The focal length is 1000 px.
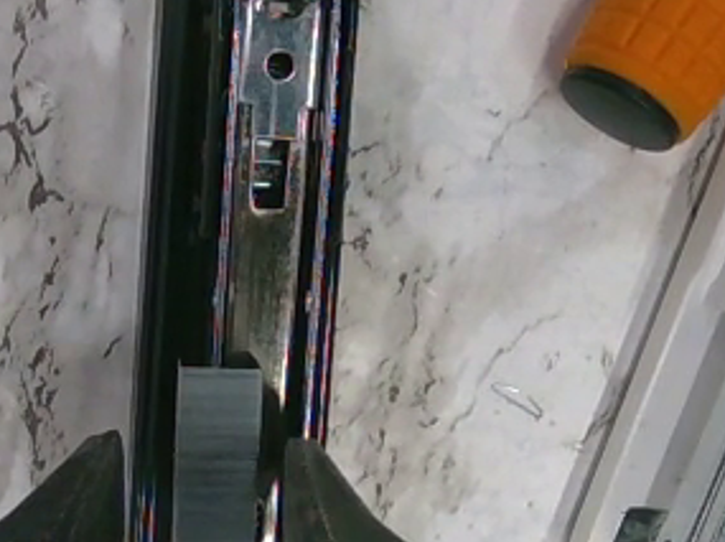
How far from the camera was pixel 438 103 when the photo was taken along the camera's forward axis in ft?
0.593

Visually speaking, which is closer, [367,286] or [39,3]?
[39,3]

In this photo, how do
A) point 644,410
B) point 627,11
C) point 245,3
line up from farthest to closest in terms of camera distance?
point 644,410, point 627,11, point 245,3

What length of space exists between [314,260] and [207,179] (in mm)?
21

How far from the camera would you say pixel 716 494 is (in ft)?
0.587

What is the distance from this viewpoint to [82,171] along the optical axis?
0.547ft

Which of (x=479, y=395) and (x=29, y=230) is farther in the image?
(x=479, y=395)

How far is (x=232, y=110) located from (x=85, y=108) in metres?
0.034

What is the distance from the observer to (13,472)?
0.173m

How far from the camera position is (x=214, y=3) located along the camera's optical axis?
14.5cm

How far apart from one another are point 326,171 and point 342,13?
0.023 m

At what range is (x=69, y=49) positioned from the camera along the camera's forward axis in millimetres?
162

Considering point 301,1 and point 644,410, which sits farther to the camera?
point 644,410

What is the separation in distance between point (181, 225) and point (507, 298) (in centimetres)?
6.9

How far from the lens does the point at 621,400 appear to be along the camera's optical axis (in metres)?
0.202

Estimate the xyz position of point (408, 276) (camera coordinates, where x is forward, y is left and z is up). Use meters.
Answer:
(0.186, -0.008, -0.001)

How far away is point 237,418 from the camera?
5.76 inches

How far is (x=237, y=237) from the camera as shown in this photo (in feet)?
0.490

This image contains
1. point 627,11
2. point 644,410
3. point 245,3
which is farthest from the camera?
point 644,410

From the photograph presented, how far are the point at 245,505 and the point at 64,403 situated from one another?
45mm

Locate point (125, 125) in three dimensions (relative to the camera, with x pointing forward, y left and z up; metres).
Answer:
(0.167, 0.040, 0.024)

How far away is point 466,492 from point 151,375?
7.4cm

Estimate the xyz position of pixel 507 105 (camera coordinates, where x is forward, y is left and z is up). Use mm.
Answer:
(184, -25, 29)
